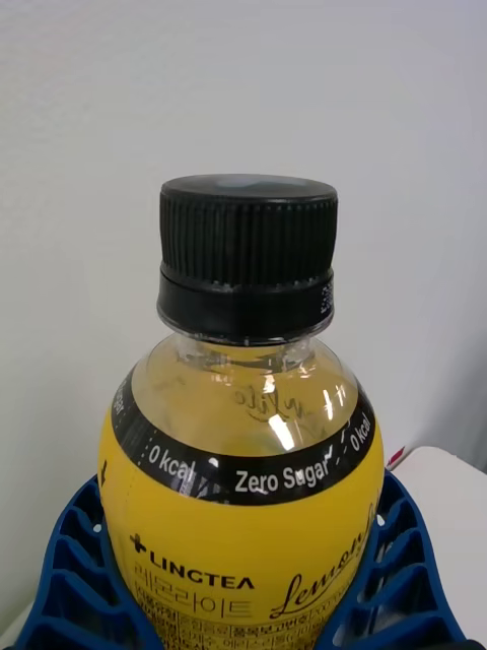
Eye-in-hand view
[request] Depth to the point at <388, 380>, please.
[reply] ~43.6 cm
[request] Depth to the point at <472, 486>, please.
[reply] ~58.0 cm
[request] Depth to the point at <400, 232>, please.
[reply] ~33.4 cm
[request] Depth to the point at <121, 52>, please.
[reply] ~15.1 cm
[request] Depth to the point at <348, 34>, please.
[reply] ~21.9 cm
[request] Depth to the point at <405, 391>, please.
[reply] ~48.2 cm
